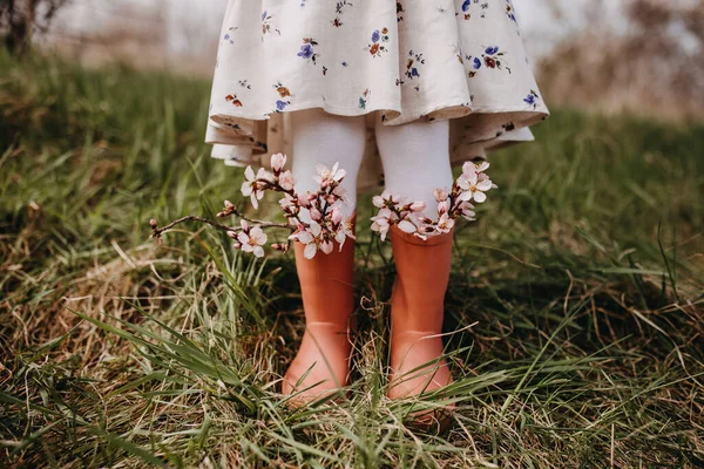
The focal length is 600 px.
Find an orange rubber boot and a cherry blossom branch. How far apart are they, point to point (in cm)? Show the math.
Orange rubber boot: pixel (419, 317), depth ≈ 79.0 cm
Cherry blossom branch: pixel (297, 208), depth ≈ 68.1 cm
Difference across the image ≈ 20.7 cm
Depth difference = 79.0 - 68.1 = 10.9 cm
Distance = sqrt(difference across the image^2 + depth difference^2) = sqrt(20.7^2 + 10.9^2) = 23.4 cm
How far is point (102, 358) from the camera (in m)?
0.836
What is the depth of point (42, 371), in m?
0.756
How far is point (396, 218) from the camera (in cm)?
69.6
